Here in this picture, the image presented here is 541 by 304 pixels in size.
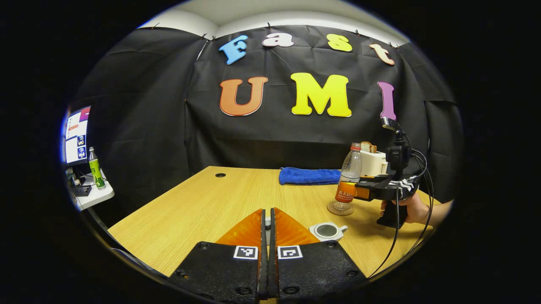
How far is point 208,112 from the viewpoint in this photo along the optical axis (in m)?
0.756

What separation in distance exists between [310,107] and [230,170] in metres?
0.578

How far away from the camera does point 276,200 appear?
417 millimetres

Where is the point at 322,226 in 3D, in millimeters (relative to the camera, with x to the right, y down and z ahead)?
(96, 146, 198)

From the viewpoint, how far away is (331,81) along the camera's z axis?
1.990 feet

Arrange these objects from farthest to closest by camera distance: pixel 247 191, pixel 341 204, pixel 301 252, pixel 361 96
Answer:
pixel 361 96 → pixel 247 191 → pixel 341 204 → pixel 301 252

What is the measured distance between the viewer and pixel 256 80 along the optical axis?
710mm

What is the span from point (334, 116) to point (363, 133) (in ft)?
0.674

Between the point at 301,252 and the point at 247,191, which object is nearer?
the point at 301,252

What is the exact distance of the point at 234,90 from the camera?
2.418 ft

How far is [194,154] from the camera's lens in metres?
0.830

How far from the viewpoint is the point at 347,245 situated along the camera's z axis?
0.611 ft

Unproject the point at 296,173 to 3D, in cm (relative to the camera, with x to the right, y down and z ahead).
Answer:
(12.4, 9.7, 60.2)

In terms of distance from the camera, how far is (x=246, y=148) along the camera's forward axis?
75.7 cm

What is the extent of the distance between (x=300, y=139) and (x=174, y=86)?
0.898 m

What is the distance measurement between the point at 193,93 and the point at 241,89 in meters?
0.349

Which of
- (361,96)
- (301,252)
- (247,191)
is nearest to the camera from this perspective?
(301,252)

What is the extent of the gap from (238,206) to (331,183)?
40.0 cm

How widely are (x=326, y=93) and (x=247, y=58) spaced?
60.0 cm

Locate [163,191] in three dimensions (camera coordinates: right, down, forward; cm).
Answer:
(-66.2, 26.2, 62.6)

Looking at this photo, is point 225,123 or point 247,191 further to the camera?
point 225,123

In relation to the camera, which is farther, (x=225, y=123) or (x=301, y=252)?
(x=225, y=123)

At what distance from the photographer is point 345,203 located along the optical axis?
1.081 ft
